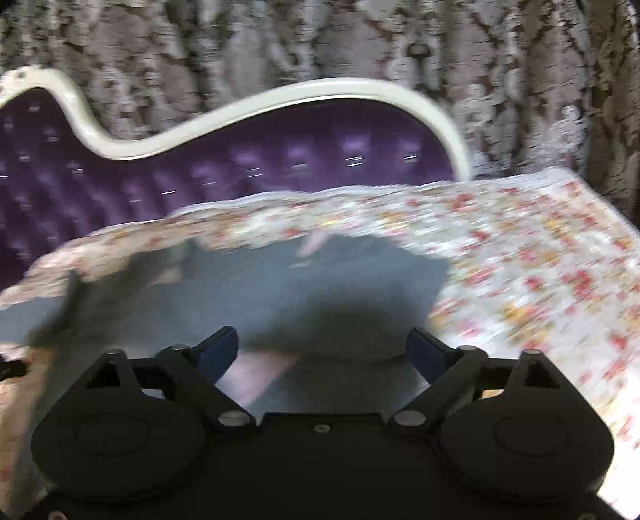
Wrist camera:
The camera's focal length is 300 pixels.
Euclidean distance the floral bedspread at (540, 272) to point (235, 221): 0.415 m
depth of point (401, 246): 0.320 m
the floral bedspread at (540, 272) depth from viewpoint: 0.265 m
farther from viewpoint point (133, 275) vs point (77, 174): point (77, 174)
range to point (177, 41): 0.387 m
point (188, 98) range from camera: 0.470 m
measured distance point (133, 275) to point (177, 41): 0.426 m
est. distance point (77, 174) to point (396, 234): 0.688 m
